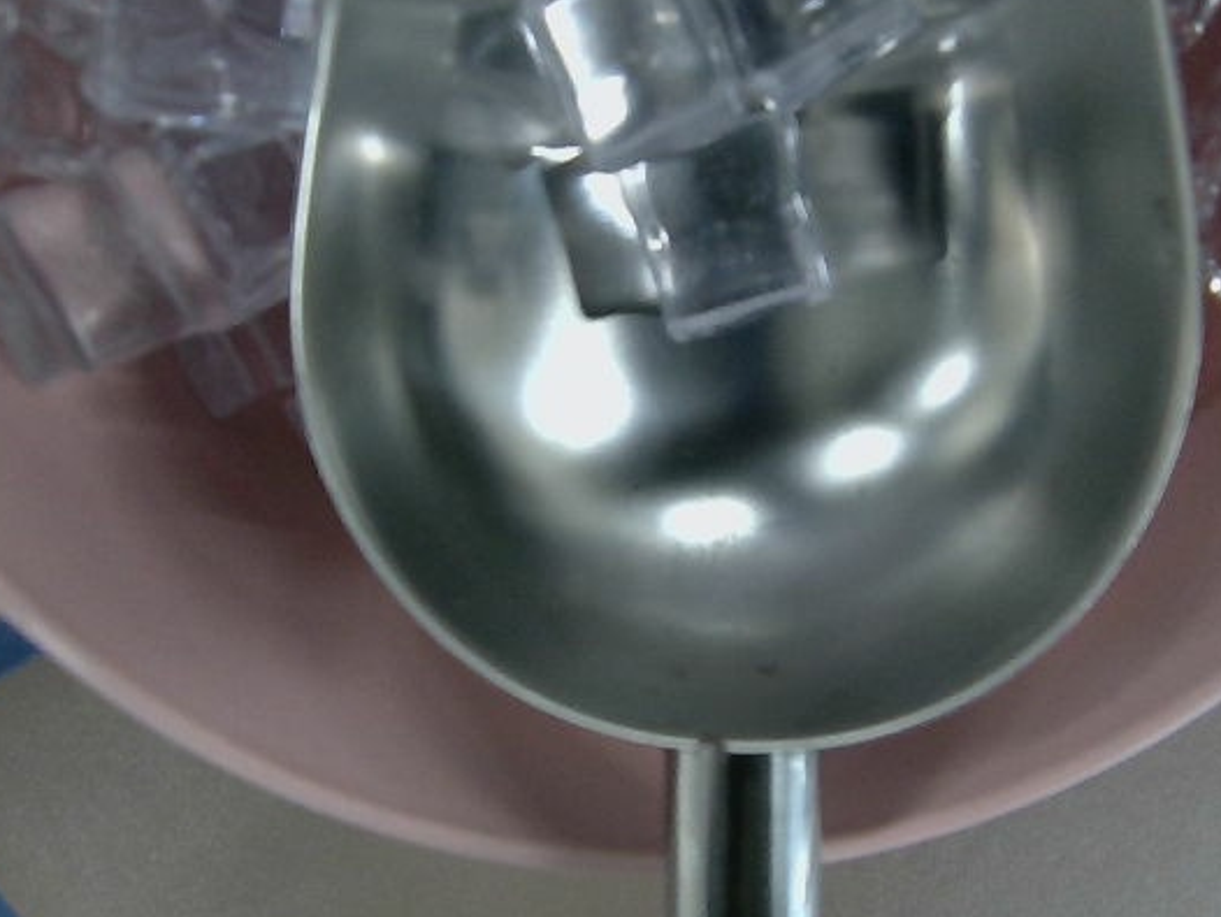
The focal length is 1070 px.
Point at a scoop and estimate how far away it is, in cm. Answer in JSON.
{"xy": [760, 546], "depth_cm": 12.6}
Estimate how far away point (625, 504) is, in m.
0.126
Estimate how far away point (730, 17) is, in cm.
12.1
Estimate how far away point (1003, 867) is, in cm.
24.5
